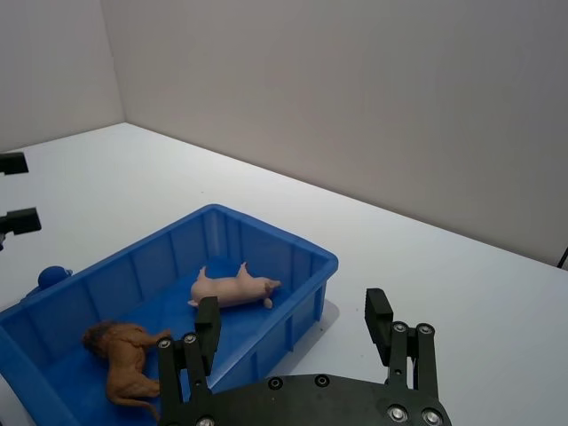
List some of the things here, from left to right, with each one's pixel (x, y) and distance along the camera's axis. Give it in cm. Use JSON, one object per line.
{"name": "brown lion figurine", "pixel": [125, 346], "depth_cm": 29.4}
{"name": "blue plastic bin", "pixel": [147, 283], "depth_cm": 36.8}
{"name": "pink pig figurine", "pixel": [242, 288], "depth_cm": 36.1}

